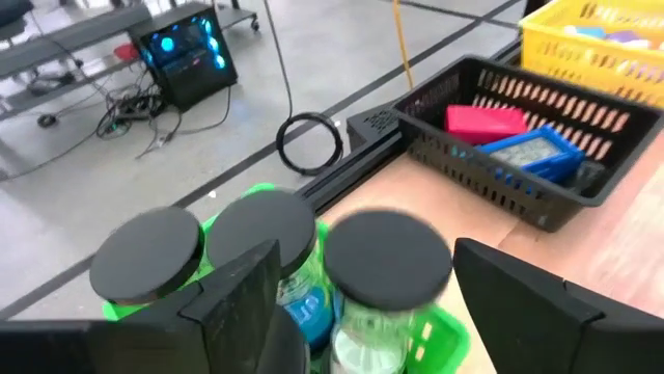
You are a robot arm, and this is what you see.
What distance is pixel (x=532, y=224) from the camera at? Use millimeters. About 231 mm from the camera.
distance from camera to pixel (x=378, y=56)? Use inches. 86.2 in, roughly.
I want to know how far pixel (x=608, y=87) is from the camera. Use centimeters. Roughly 30.5 cm from the viewpoint.
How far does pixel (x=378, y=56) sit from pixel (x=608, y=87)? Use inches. It's about 80.3 in.
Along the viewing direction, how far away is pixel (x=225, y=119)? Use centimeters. Somewhere near 194.1 cm.
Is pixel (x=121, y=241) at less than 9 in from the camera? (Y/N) Y
